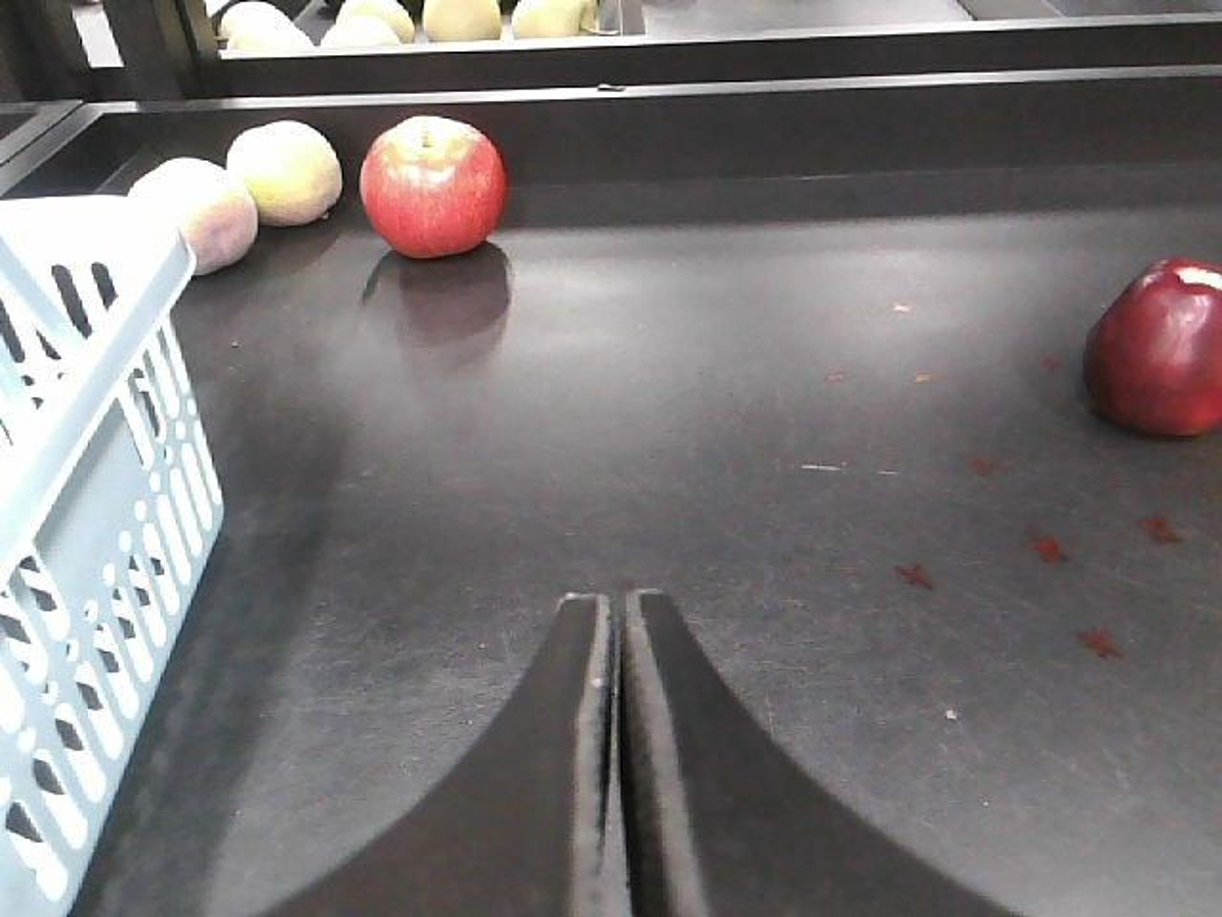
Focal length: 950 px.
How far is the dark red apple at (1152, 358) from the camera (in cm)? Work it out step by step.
Physical size ~ 8.5 cm
Edge pixels: (1152, 266), (1152, 434)
Size in pixels = 434 - 266 = 168 px
Depth = focal length * physical size / size in pixels = 950 * 8.5 / 168 = 48.1 cm
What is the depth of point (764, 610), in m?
0.414
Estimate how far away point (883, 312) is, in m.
0.615
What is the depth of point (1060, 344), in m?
0.574
